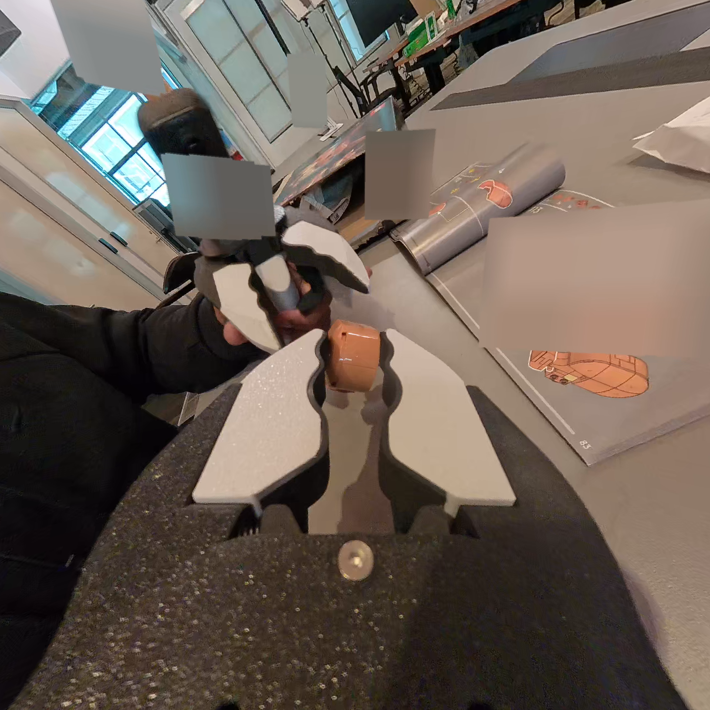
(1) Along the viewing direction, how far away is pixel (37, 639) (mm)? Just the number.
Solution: 180
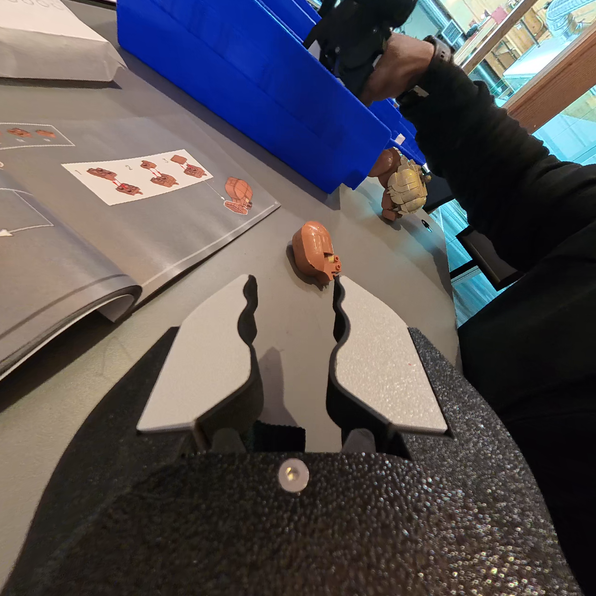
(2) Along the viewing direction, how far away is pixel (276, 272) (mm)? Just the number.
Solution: 219
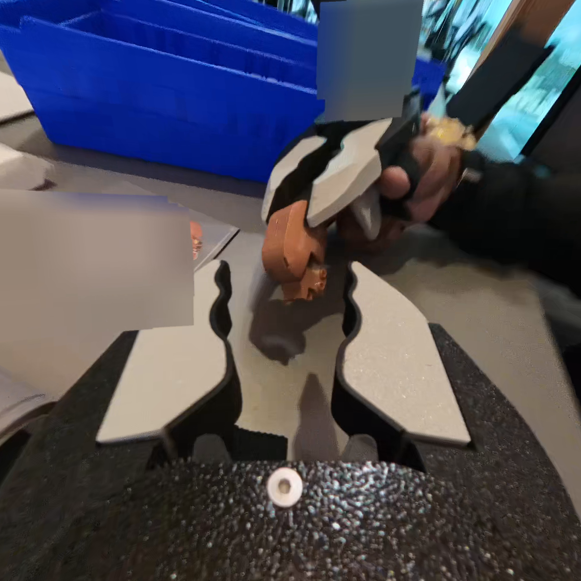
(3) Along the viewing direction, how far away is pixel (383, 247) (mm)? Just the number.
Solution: 267
